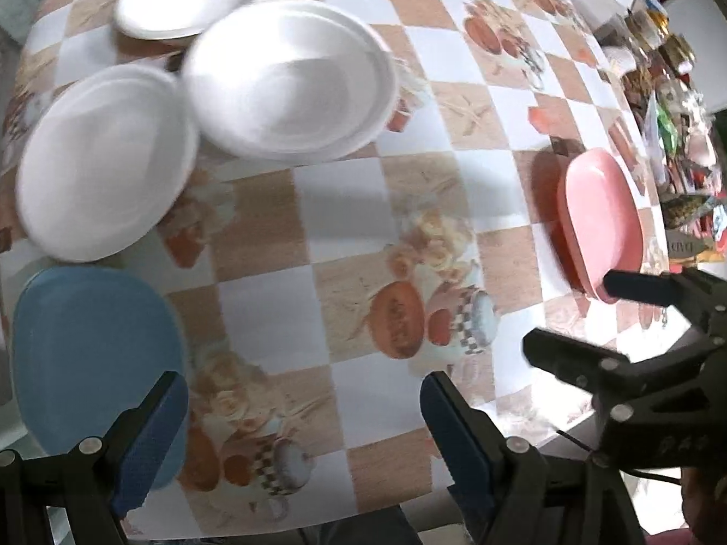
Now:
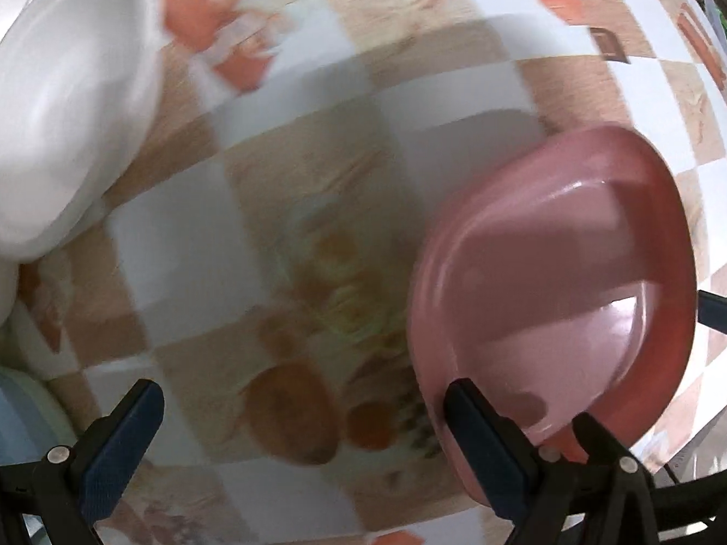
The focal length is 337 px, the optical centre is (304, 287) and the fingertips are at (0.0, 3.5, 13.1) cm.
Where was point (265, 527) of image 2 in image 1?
[355, 430]
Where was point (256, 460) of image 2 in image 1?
[367, 355]
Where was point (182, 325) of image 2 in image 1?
[341, 249]
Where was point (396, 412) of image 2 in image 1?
[455, 317]
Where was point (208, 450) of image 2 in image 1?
[331, 349]
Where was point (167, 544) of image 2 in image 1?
[238, 477]
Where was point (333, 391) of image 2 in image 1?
[423, 300]
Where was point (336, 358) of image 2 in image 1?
[427, 280]
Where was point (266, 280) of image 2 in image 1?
[397, 229]
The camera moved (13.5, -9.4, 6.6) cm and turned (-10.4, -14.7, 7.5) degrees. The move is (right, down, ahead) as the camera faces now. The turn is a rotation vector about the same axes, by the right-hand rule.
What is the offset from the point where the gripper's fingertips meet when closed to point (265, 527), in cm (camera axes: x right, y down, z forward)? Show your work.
Match in image 1: (355, 430)
Lens distortion: too large to triangulate
Depth by eye ≈ 16.8 cm
Right of the camera ≈ -2.4 cm
Down from the camera ≈ 14.8 cm
From the fingertips = (right, down, depth) - fingertips = (-2.4, 14.8, 16.8) - (0.0, 3.5, 13.1) = (-2.4, 11.3, 3.7) cm
Is that point where the fingertips would close? no
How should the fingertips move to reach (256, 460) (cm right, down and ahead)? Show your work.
Match in image 1: (367, 355)
Lens distortion: large, but it mostly cancels out here
Corrected for the turn = (367, 355) rotated by (10.4, 14.7, -7.5) degrees = (466, 281)
Disparity in x = 466 - 256 = 210 px
Pixels from centre = 466 - 304 = 162 px
Depth = (focal length · move right - pixels from centre · move ahead) / disparity = (337 · 13.5 - 162 · 6.6) / 210 = (4549.5 - 1069.2) / 210 = 3480.3 / 210 = 16.6 cm
Right of the camera ≈ -2.7 cm
Down from the camera ≈ 9.5 cm
From the fingertips = (right, down, depth) - fingertips = (-2.7, 9.5, 16.6) - (0.0, 3.5, 13.1) = (-2.7, 6.0, 3.5) cm
Is that point where the fingertips would close? no
